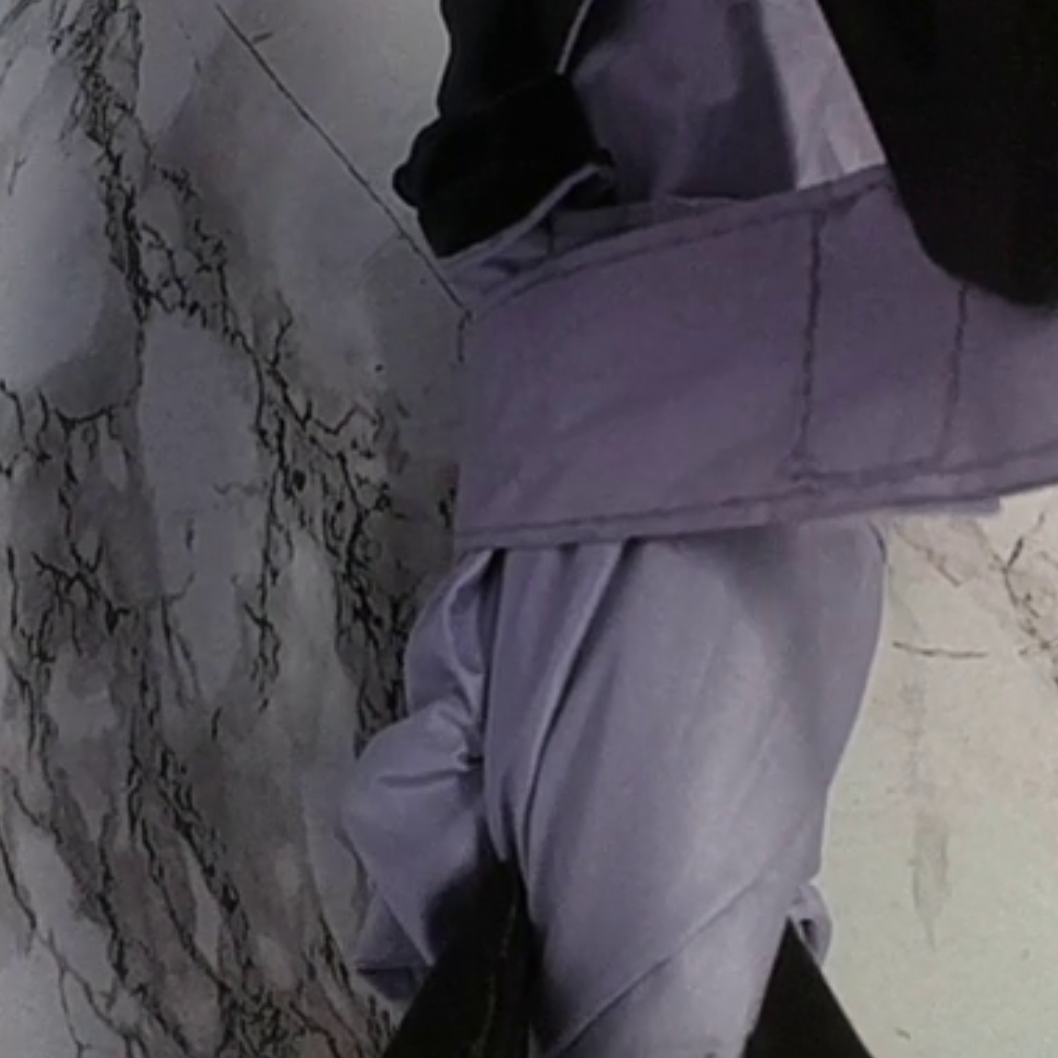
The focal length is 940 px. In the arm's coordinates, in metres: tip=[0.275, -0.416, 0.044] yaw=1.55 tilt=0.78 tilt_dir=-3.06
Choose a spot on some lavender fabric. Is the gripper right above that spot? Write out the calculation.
Lavender fabric: at (725, 366)
Where the gripper would land: (625, 903)
Gap right in the picture ≈ 0.013 m
Gap up in the picture ≈ 0.049 m
Picture right, in the arm's axes = (cos(yaw), sin(yaw)) = (cos(1.55), sin(1.55)) = (0.021, 1.000)
Picture up, in the arm's axes = (-sin(yaw), cos(yaw)) = (-1.000, 0.021)
Move = gap right × picture right + gap up × picture up = 0.013 × (0.021, 1.000) + 0.049 × (-1.000, 0.021) = (-0.049, 0.014) m
New position = tip + move = (0.275, -0.416) + (-0.049, 0.014) = (0.226, -0.402) m
Distance to move = √((-0.049)² + 0.014²) = 0.051 m
Lined up (within 0.02 m)? 0.051 ≥ 0.02, so no
